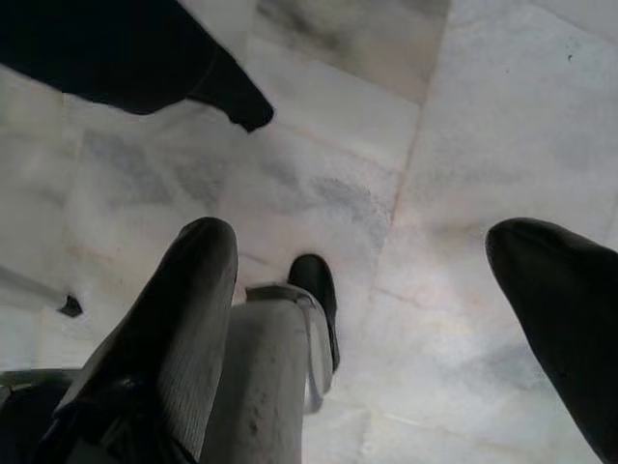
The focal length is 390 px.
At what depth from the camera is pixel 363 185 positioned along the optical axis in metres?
0.618

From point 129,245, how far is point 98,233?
62mm

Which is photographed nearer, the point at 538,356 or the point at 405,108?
the point at 538,356

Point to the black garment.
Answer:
(126, 58)

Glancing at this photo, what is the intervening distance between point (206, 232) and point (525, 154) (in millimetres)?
628

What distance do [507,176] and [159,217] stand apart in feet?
1.854

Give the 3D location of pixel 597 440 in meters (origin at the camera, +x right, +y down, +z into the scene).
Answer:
(0.048, 0.036, 0.065)

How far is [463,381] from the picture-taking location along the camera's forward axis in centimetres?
60.7

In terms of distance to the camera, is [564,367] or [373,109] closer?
[564,367]

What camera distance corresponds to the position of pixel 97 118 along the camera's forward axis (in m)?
0.667

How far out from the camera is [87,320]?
66.6 cm

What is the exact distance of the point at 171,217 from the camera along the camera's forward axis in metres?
0.652

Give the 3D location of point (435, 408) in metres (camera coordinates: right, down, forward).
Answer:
(0.196, 0.284, 0.611)

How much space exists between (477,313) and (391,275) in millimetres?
144

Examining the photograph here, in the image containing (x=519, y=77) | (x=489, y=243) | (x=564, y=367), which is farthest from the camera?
(x=519, y=77)

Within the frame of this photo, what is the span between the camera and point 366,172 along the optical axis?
2.027 ft

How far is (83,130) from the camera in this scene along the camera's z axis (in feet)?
2.197

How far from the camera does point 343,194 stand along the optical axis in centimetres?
62.2
